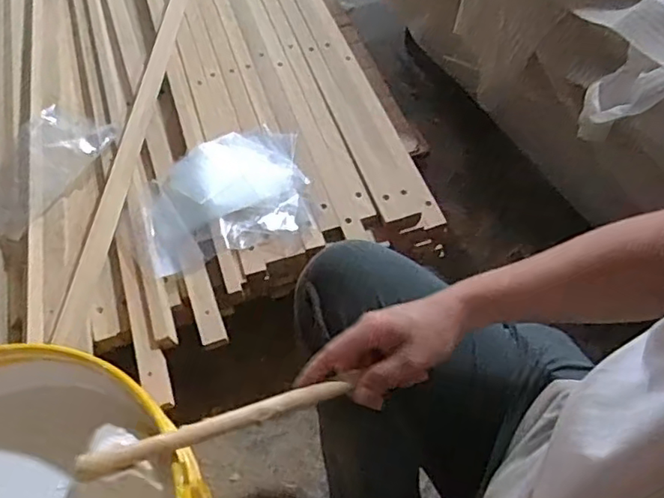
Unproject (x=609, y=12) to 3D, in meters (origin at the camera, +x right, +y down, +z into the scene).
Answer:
(0.364, -0.310, 0.754)

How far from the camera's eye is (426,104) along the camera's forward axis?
1230mm

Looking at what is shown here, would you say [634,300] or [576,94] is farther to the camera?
[576,94]

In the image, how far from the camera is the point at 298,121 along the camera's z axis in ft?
2.937

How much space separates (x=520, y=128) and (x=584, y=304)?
0.559m

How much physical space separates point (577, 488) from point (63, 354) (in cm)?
42.2

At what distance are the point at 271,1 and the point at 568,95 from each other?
0.567 metres

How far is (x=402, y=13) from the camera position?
1.242 meters

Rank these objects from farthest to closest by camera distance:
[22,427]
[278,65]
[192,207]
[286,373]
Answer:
[278,65] → [286,373] → [192,207] → [22,427]

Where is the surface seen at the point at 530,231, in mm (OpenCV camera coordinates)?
(349, -31, 1008)

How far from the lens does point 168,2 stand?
3.536 feet

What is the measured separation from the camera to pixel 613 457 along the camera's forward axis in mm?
291

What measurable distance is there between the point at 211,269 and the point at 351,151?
283mm

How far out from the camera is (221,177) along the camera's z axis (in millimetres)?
790

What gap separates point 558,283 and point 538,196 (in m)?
0.577

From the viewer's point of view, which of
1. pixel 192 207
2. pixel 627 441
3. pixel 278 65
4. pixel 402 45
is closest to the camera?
pixel 627 441

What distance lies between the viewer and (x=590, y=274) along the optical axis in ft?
1.515

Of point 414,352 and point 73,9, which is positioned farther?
point 73,9

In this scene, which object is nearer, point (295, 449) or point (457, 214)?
point (295, 449)

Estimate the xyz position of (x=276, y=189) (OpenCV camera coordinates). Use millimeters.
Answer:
(-78, -83, 800)

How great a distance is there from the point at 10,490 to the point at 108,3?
0.872 metres

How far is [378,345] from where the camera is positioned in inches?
18.65

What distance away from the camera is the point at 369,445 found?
29.54 inches
